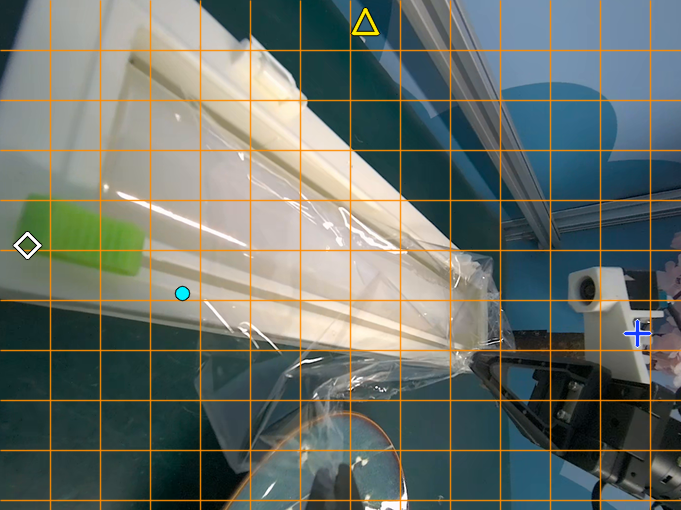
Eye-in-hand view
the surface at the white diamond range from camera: 9 cm
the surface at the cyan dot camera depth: 14 cm
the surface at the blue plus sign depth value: 23 cm
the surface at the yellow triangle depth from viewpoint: 31 cm
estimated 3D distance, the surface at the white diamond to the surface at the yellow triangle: 31 cm
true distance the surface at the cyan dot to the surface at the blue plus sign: 29 cm
